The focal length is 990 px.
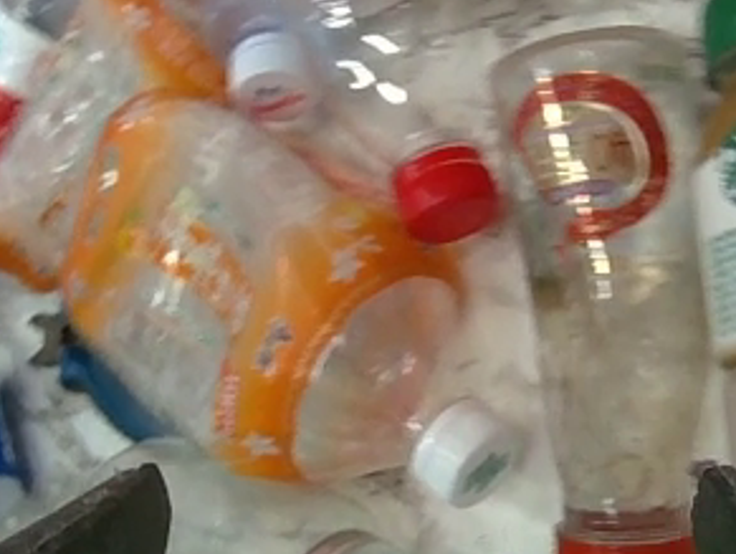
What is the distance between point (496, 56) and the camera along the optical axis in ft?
1.133

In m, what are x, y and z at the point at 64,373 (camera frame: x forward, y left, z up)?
(0.486, 0.144, -0.047)

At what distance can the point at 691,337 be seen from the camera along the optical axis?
9.30 inches

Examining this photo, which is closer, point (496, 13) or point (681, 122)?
point (681, 122)

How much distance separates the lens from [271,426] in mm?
309

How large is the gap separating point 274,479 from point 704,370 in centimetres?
14.9

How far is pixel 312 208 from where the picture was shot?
309 mm

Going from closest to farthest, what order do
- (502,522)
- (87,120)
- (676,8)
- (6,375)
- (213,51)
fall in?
(676,8)
(502,522)
(213,51)
(87,120)
(6,375)

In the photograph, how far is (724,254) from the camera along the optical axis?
0.731 ft

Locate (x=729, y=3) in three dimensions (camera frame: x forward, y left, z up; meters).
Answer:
(0.237, -0.087, 0.066)

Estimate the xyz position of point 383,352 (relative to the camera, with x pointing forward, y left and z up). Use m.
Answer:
(0.315, -0.005, -0.024)

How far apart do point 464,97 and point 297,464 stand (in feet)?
0.460

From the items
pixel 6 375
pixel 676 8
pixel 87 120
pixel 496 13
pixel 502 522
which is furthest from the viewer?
pixel 6 375

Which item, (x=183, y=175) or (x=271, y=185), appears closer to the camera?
(x=271, y=185)

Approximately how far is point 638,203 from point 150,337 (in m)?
0.194

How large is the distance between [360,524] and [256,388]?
0.202 ft

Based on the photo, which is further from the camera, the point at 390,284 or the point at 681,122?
the point at 390,284

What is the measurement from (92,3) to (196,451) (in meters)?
0.209

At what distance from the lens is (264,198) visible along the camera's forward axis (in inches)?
12.65

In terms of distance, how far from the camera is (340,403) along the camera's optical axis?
0.308 metres

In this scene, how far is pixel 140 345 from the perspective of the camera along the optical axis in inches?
14.47

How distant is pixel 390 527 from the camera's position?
13.98 inches

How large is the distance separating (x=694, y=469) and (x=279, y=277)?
0.135m
